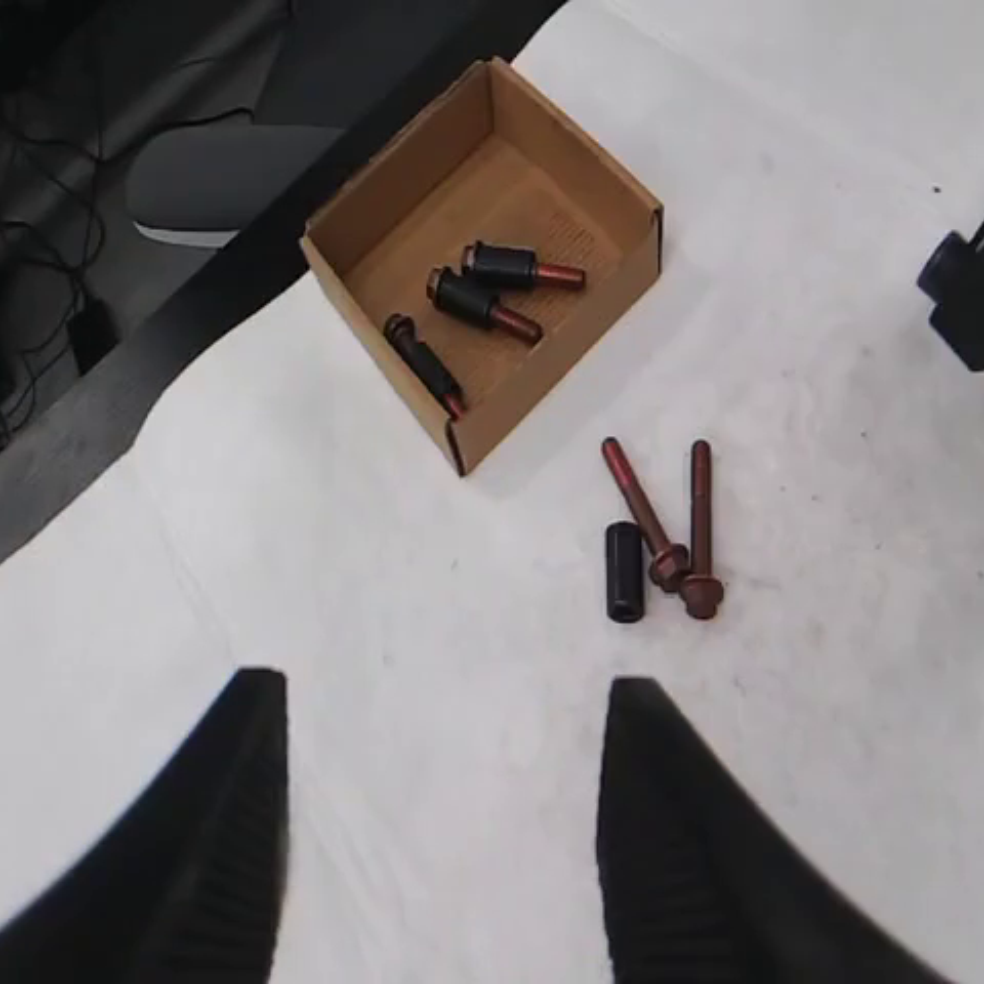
In this picture, how far from the camera is the cardboard box?

approx. 587 mm

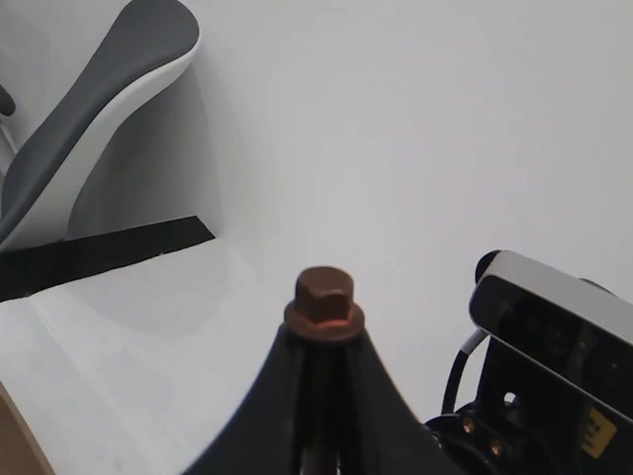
In this picture, how far from the camera is the bolt at 323,291?

approx. 96 mm

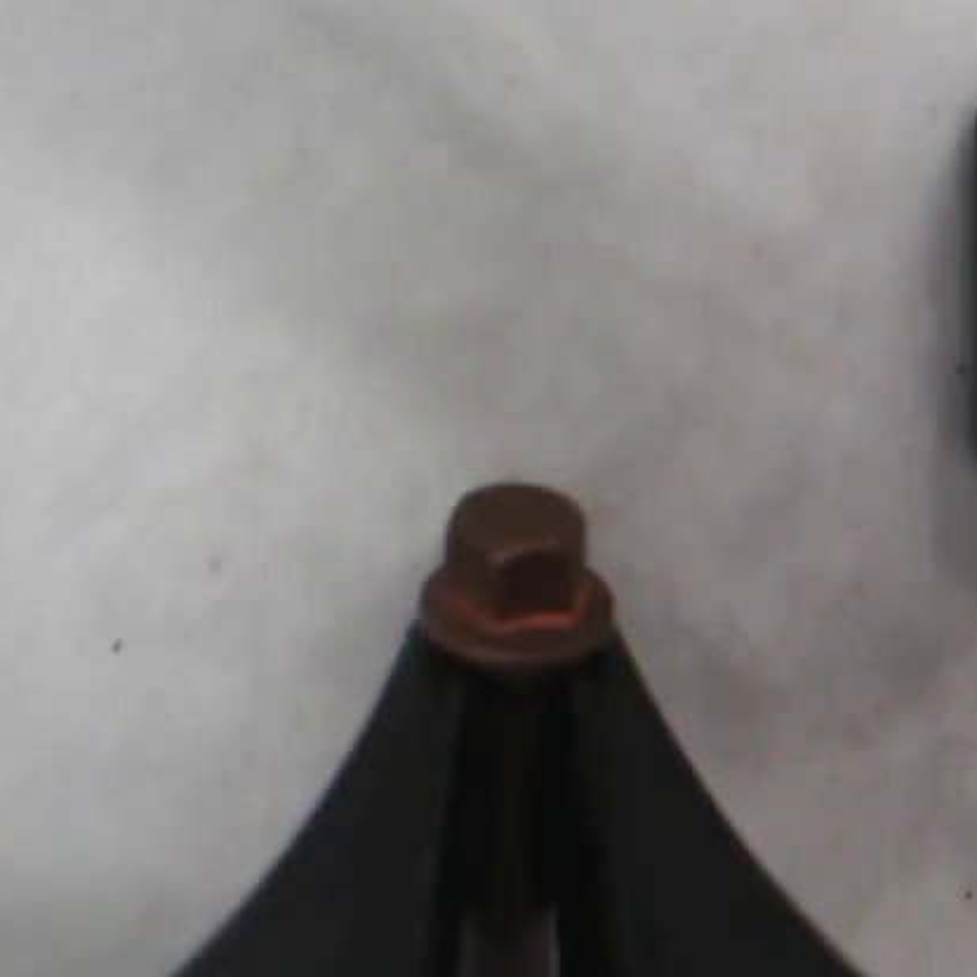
In this picture, how far from the camera is the copper bolt at 516,601?

approx. 100 mm

